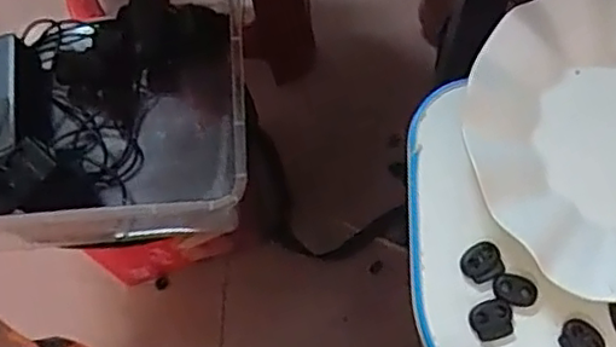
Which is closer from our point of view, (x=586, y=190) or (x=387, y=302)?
(x=586, y=190)

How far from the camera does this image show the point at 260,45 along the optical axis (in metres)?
1.080

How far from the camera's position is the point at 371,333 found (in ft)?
3.501

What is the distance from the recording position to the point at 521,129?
397mm

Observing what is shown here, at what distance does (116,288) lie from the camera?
1.082 m

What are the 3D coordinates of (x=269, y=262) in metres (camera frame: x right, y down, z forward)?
(-0.055, 0.129, 1.085)

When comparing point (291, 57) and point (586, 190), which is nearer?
point (586, 190)

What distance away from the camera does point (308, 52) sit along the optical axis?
3.806ft

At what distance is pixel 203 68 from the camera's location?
770 millimetres

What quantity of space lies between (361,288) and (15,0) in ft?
2.052

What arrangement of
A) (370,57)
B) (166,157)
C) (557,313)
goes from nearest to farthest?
(557,313)
(166,157)
(370,57)

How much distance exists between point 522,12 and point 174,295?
2.607ft

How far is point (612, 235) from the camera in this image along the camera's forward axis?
1.233ft

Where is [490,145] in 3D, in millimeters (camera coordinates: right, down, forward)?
(97, -15, 391)

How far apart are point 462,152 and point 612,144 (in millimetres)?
85

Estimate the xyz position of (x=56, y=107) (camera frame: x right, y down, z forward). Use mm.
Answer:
(-256, -68, 768)

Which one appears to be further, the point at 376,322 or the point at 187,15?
the point at 376,322

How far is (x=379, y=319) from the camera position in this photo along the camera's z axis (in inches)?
41.86

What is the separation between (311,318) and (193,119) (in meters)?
0.434

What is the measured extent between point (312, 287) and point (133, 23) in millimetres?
483

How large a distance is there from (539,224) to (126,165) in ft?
1.581

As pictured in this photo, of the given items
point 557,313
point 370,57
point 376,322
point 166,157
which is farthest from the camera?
point 370,57

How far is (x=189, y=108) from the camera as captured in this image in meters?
0.768
